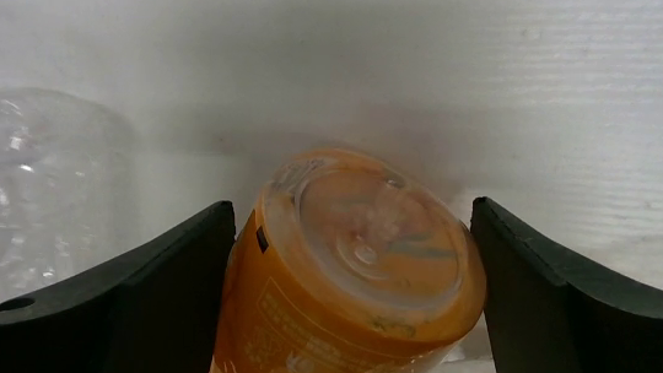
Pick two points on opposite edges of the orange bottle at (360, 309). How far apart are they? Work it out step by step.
True size ≈ 6.2 cm
Edge pixels: (225, 285), (469, 329)
Size in the image = √((469 - 225)² + (329 - 285)²) = 248 px
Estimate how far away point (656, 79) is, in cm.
13.8
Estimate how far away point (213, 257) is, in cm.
12.7
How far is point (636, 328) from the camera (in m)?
0.06
